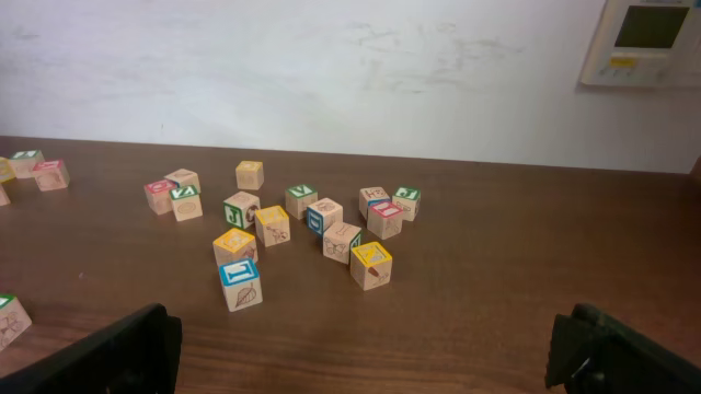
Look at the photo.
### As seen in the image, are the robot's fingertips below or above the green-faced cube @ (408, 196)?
Below.

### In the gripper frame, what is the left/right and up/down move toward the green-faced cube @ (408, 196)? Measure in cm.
7.2 centimetres right / 11.1 centimetres down.

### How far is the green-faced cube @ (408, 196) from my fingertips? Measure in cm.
35.3 centimetres.

